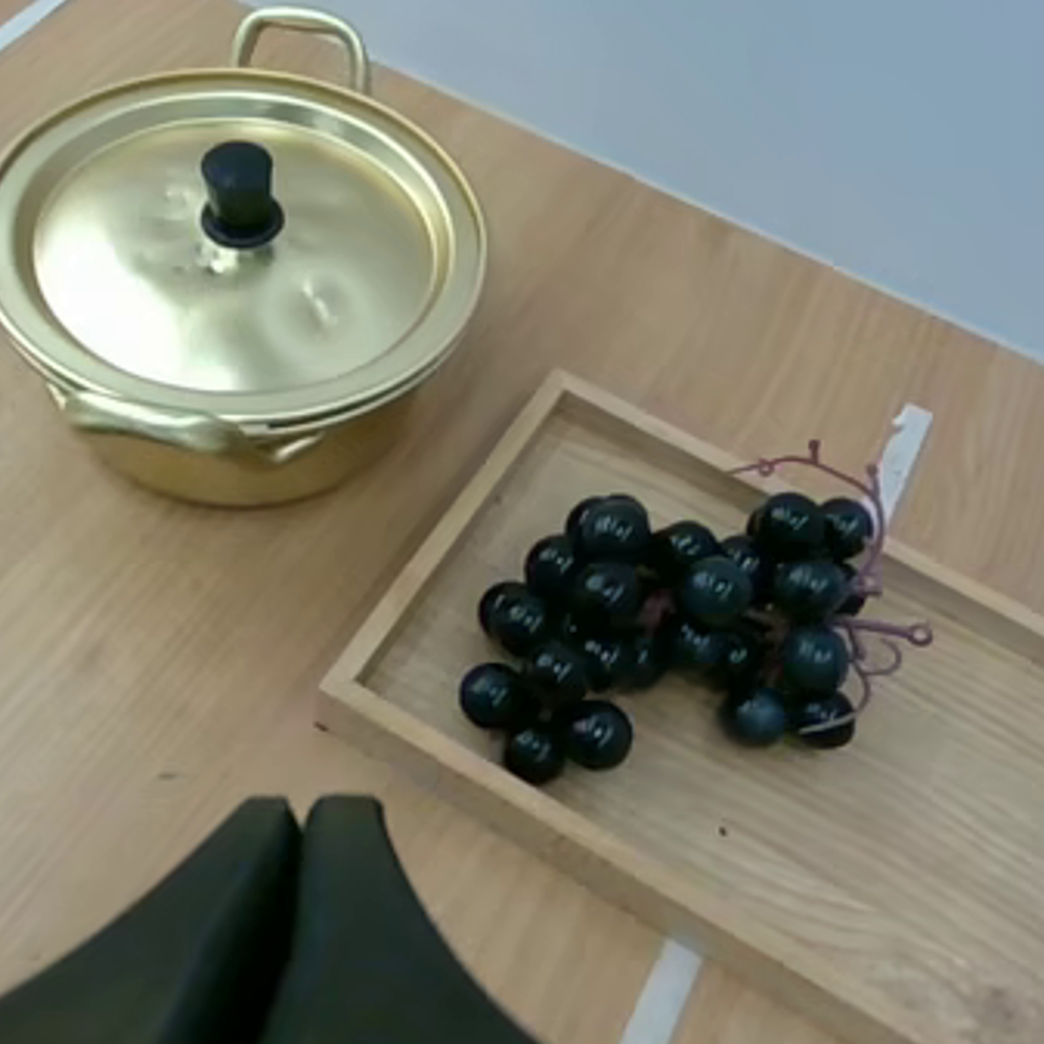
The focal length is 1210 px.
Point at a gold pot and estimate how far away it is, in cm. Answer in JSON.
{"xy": [233, 289], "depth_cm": 38.3}
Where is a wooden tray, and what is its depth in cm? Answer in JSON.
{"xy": [999, 825], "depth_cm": 38.0}
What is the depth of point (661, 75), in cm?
51.1
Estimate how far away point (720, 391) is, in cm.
48.3
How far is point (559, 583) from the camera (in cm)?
36.8
